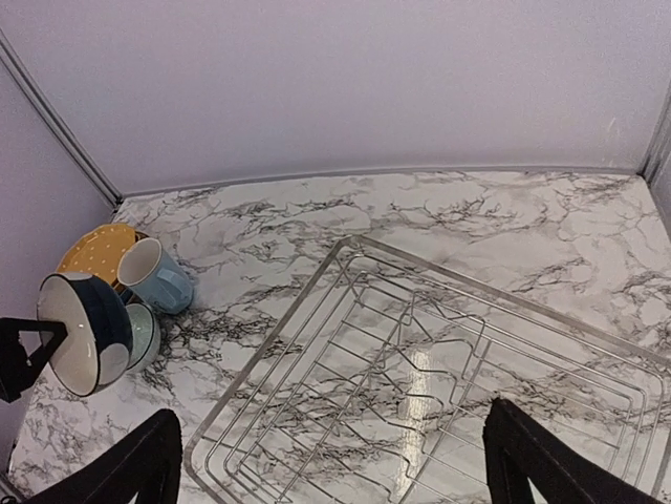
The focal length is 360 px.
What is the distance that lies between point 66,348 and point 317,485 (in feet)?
1.005

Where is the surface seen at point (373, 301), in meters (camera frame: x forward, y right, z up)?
(0.469, 0.062, -0.069)

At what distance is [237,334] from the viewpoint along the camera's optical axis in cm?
49.0

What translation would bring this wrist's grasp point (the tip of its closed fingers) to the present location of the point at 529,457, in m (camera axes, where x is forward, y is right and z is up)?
(-0.028, 0.046, 0.003)

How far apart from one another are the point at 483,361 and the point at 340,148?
415 mm

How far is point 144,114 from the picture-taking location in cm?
61.1

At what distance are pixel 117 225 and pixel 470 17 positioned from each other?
2.250 feet

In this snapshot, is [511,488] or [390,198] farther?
[390,198]

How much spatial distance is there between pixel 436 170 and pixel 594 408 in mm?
447

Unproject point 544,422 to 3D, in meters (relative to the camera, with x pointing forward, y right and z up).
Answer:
(0.319, 0.242, -0.192)

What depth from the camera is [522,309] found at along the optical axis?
0.406 meters

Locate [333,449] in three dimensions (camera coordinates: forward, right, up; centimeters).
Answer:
(36.6, 0.8, -22.6)

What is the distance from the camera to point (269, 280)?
1.745 ft

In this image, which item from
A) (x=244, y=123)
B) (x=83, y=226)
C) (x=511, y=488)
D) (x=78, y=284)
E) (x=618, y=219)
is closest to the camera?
(x=511, y=488)

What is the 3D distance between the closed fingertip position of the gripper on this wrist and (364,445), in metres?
0.318

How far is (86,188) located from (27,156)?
0.188 m

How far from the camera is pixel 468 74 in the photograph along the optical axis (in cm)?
45.0

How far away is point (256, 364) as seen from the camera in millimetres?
454

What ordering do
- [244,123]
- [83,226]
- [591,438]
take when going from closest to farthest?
[591,438]
[244,123]
[83,226]

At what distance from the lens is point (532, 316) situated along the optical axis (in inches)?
15.62

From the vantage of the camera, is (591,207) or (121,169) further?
(121,169)

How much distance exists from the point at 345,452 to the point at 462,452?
130 millimetres

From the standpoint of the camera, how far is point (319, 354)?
44.0cm

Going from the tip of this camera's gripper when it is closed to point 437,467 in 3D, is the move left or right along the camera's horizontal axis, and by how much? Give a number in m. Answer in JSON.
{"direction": "right", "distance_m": 0.118}

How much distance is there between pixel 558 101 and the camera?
1.444 ft

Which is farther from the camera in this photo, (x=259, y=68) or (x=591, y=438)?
(x=259, y=68)

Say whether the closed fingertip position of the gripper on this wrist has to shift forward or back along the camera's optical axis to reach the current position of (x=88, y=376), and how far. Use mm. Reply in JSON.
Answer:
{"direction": "forward", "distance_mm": 179}
